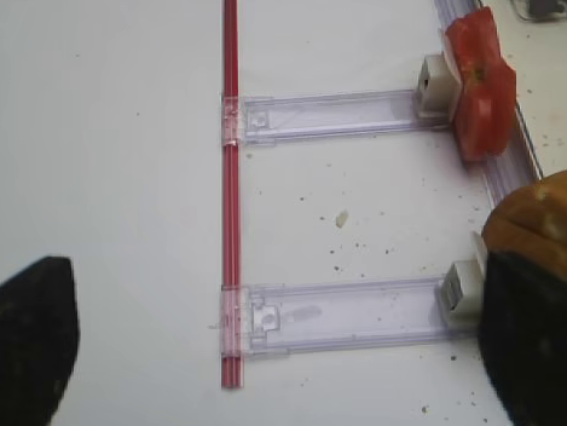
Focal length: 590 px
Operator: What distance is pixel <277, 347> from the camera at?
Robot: 331 millimeters
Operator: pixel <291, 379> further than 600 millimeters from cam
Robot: no
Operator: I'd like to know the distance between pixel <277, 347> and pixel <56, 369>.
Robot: 240 millimeters
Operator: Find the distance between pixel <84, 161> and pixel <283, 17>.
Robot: 186 millimeters
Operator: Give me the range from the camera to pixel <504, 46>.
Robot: 422 millimeters
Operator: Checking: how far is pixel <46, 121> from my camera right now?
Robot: 412 millimeters
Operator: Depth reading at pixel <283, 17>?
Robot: 449 millimeters
